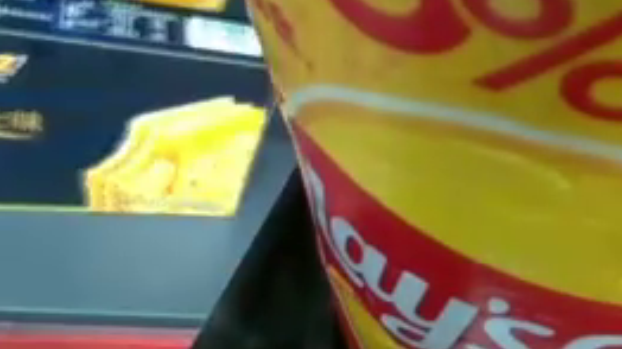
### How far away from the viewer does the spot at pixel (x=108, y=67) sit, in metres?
Estimated at 0.338 metres.

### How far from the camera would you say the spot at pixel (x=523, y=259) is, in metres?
I'd say 0.059 metres.

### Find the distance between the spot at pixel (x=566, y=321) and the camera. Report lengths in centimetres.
6.3 centimetres.

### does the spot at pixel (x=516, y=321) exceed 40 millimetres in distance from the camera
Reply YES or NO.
YES.

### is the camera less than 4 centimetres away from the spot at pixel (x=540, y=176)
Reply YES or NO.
NO.

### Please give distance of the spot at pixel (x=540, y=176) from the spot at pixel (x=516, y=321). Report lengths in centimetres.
It's about 1.8 centimetres.

